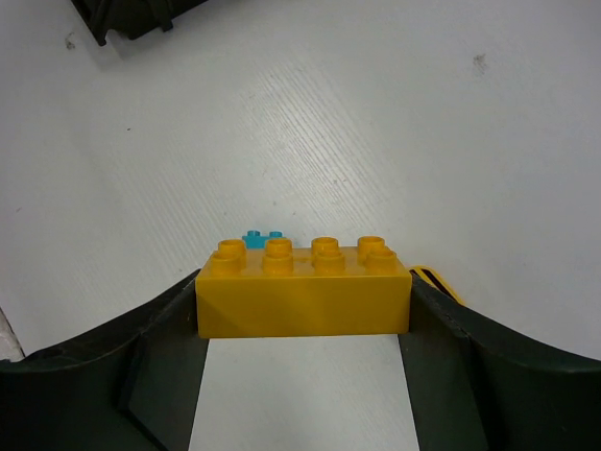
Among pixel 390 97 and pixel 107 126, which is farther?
pixel 390 97

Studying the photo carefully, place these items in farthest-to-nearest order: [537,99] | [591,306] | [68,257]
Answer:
[537,99] > [591,306] > [68,257]

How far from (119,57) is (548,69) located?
0.379 metres

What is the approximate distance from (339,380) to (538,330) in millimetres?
162

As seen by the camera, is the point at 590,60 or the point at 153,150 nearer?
the point at 153,150

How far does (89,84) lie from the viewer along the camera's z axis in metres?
0.334

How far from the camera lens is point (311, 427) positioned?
11.51 inches

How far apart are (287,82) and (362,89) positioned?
2.54 inches

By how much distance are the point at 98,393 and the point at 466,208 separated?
31.9cm

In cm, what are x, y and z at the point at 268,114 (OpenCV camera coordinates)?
(-2.6, -9.2, 33.9)

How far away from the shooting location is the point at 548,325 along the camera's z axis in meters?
0.320

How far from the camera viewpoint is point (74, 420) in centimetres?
6.2

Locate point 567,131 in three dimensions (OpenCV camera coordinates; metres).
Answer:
(0.235, -0.083, 0.357)

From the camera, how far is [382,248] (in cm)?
14.0

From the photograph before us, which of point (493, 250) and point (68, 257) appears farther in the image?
point (493, 250)

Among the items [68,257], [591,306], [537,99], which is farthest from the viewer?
[537,99]

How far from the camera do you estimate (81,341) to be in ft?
0.277

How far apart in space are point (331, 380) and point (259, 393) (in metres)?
0.053

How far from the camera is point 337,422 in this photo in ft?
0.965

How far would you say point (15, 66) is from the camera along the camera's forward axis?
1.092 feet

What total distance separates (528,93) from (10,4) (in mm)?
455

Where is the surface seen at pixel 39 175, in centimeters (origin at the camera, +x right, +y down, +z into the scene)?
(-20.2, -3.8, 31.6)

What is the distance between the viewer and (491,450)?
69 millimetres
